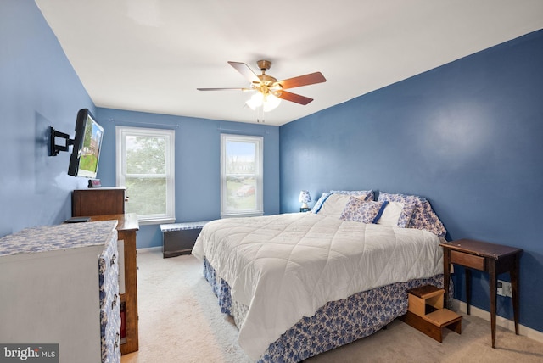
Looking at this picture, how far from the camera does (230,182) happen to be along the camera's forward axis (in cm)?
528

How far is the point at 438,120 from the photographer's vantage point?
9.16ft

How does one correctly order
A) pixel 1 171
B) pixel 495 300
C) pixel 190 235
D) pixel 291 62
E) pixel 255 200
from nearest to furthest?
1. pixel 1 171
2. pixel 495 300
3. pixel 291 62
4. pixel 190 235
5. pixel 255 200

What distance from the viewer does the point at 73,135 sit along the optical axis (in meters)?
2.64

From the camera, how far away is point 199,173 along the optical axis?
4945 mm

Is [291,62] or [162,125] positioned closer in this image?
[291,62]

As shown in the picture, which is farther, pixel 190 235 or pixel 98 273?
pixel 190 235

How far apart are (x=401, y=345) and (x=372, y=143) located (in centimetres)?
242

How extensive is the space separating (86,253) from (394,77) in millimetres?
3372

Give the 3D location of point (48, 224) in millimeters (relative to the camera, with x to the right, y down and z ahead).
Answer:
(-1684, 324, 1937)

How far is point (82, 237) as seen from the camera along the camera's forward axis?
1198 mm

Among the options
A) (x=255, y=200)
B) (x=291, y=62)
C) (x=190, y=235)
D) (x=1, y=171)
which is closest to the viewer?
(x=1, y=171)

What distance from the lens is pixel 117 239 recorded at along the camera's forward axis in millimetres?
1720

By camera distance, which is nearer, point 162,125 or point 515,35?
point 515,35

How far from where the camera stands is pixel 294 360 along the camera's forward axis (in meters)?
1.73

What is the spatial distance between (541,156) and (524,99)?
1.65ft

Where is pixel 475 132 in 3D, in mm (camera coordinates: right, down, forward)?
(1983, -474, 2488)

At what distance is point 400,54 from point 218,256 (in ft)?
8.54

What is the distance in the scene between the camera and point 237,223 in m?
2.91

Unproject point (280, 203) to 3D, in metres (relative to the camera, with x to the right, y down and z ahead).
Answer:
(0.20, 0.49, 5.77)

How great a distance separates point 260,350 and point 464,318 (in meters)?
2.10

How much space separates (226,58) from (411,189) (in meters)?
2.55

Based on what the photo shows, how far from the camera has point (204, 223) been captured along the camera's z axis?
181 inches
